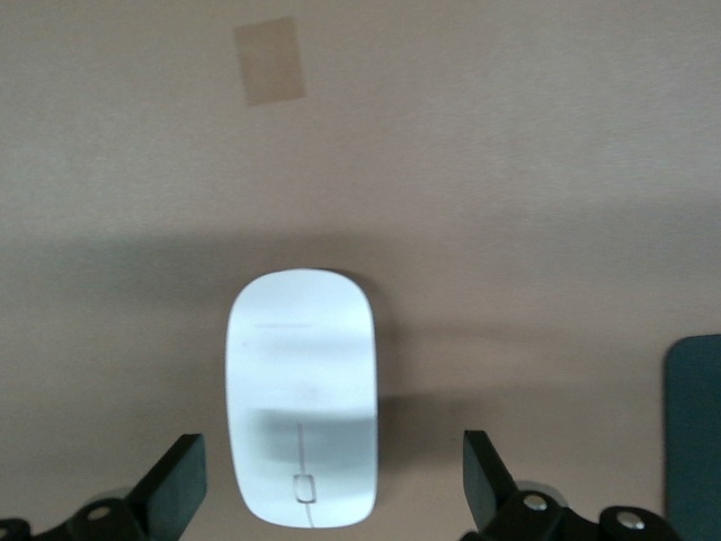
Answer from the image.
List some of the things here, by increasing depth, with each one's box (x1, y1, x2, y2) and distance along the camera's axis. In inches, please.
beige tape piece: [234, 17, 305, 106], 6.5 in
white computer mouse: [226, 268, 377, 527], 6.6 in
dark teal smartphone: [665, 335, 721, 541], 7.0 in

